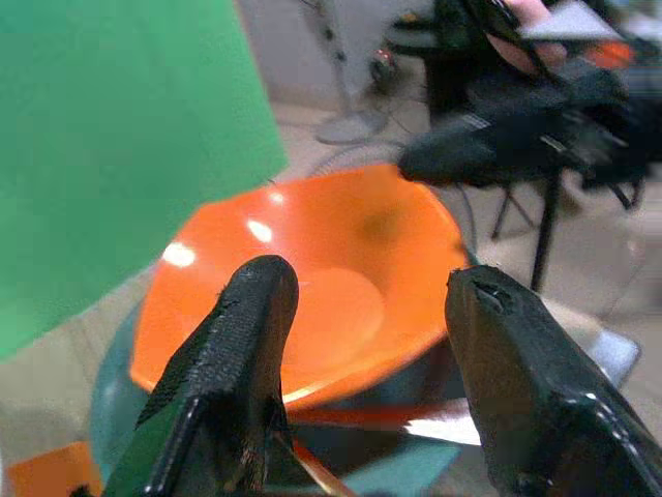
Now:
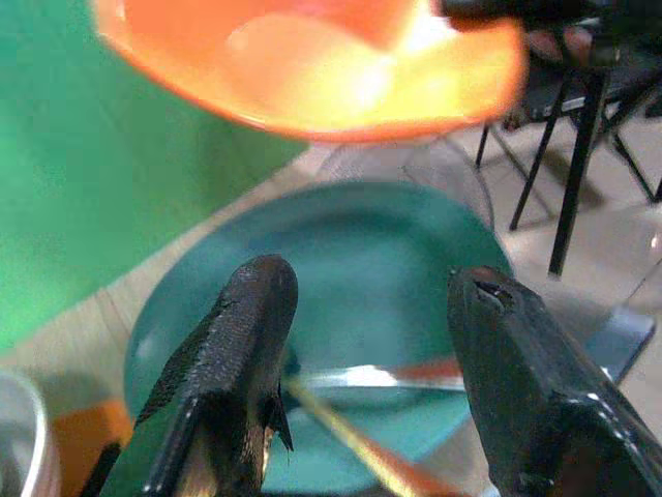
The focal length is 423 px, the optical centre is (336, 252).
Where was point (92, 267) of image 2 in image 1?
[61, 294]
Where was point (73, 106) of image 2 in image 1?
[37, 127]
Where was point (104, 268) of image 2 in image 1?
[75, 295]
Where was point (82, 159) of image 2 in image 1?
[48, 182]
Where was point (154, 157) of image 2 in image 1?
[126, 178]
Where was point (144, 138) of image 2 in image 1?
[114, 158]
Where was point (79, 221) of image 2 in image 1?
[45, 246]
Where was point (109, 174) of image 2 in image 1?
[77, 196]
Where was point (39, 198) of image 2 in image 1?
[1, 224]
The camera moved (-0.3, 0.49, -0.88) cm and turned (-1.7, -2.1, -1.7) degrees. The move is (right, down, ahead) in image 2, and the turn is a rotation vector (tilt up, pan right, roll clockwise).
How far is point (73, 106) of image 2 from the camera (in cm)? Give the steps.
Match in image 1: (37, 127)
Lens distortion: small
Without the rotation = (37, 127) rotated by (1.7, 2.1, 1.7) degrees = (61, 108)
Shift in x = 61 - 73 = -12 px
Pixels from centre = 61 - 336 = -275 px
Depth = (focal length * move right - pixels from centre * move ahead) / shift = (423 * (-0.3) - (-275) * (-0.88)) / (-12) = (-126.9 - 242) / (-12) = -368.9 / (-12) = 30.7 cm
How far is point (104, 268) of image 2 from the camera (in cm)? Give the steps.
Match in image 1: (75, 295)
Lens distortion: small
Without the rotation = (75, 295) rotated by (1.7, 2.1, 1.7) degrees = (96, 274)
Shift in x = 96 - 104 = -8 px, too small to triangulate
Depth by eye ≈ 37.1 cm
